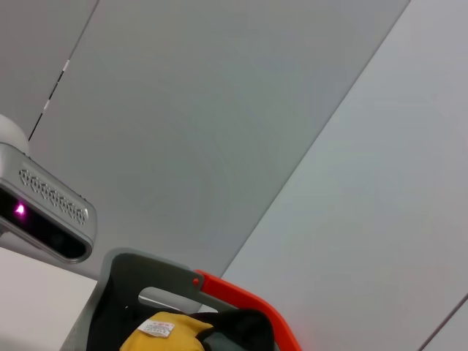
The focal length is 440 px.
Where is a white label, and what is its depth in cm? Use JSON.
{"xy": [164, 333], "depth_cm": 46.0}
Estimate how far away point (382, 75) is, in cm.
67.8
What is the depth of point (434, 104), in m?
0.566
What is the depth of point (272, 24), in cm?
66.0
